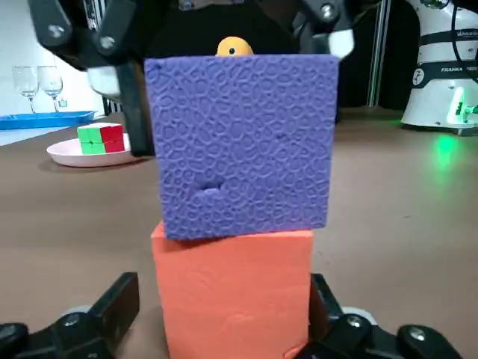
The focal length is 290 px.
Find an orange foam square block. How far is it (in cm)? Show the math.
Location: (234, 292)
Opposite edges: (159, 290), (309, 297)
Span in the image = √((309 - 159)² + (297 - 290)²) = 150 px
Real span ≈ 5.7 cm
Distance = focal length · real span / span in the image = 290 · 5.7 / 150 = 11.0 cm
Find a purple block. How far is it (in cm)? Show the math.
Location: (243, 123)
Opposite edges: (155, 149), (332, 143)
Span in the image = √((332 - 155)² + (149 - 143)²) = 177 px
Real span ≈ 5.7 cm
Distance = focal length · real span / span in the image = 290 · 5.7 / 177 = 9.3 cm
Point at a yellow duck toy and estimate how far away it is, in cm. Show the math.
Location: (231, 46)
Opposite edges: (218, 46), (249, 46)
Span in the image = 249 - 218 = 31 px
Real span ≈ 8.7 cm
Distance = focal length · real span / span in the image = 290 · 8.7 / 31 = 81.4 cm
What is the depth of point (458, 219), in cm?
24.9
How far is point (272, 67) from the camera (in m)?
0.087
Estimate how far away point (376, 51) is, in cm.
123.1
